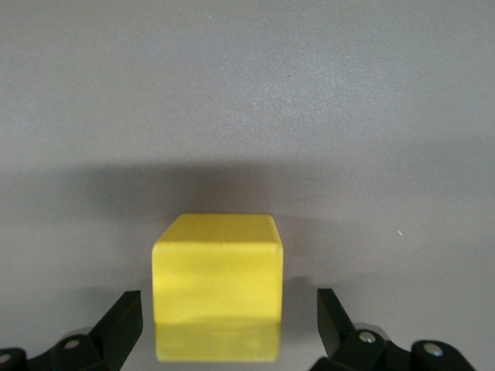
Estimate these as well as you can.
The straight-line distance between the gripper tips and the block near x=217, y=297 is 4.8 cm.
